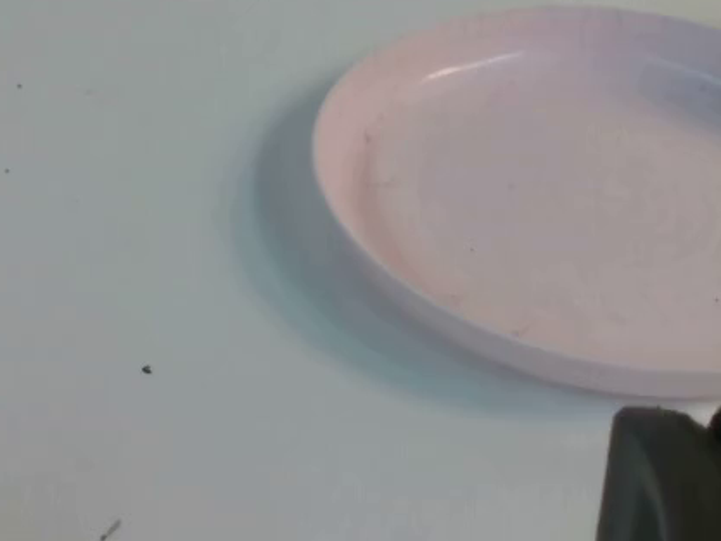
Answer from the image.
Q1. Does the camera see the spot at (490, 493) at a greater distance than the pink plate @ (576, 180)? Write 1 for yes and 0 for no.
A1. 0

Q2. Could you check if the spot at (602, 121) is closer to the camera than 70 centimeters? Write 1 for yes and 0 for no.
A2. 1

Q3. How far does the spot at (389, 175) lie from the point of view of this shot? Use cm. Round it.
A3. 35 centimeters.

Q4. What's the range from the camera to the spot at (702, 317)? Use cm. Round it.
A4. 31 centimeters.

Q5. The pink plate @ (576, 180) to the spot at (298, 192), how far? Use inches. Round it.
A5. 4 inches.

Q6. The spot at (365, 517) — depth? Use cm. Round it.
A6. 25 centimeters.

